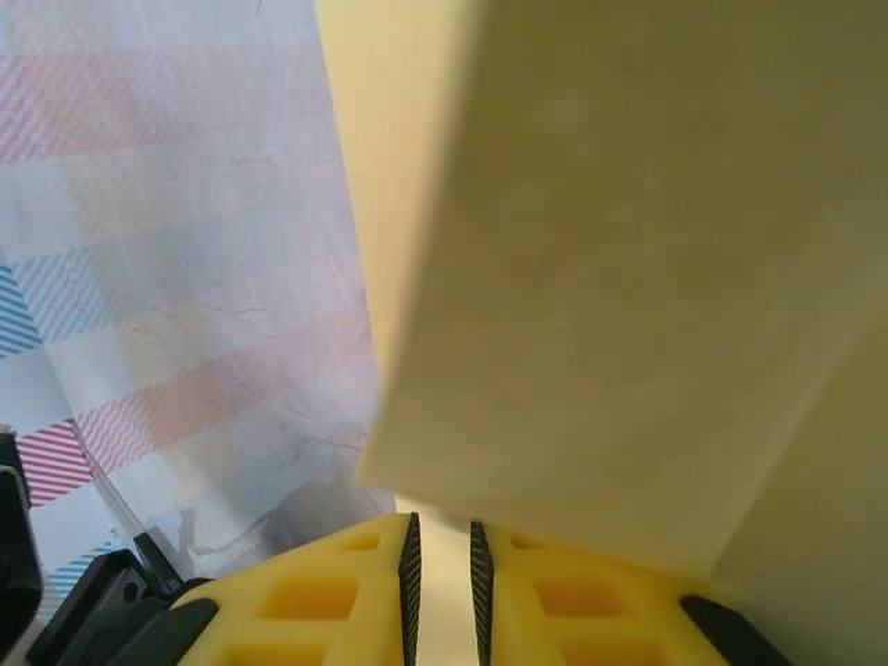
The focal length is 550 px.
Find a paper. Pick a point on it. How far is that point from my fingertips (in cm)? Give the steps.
Where the fingertips would meet: pixel (446, 540), depth ≈ 9.3 cm
Paper: pixel (652, 283), depth ≈ 5.2 cm
Forward = object depth − fingertip depth = 5.2 − 9.3 = -4.1 cm
Right of the fingertips ≈ 1.9 cm
Down from the fingertips ≈ -4.0 cm
Total distance = √(forward² + right² + down²) = √((-4.1)² + 1.9² + (-4.0)²) = 6.0 cm
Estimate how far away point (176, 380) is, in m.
0.20
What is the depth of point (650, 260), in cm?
5.1
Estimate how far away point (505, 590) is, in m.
0.06
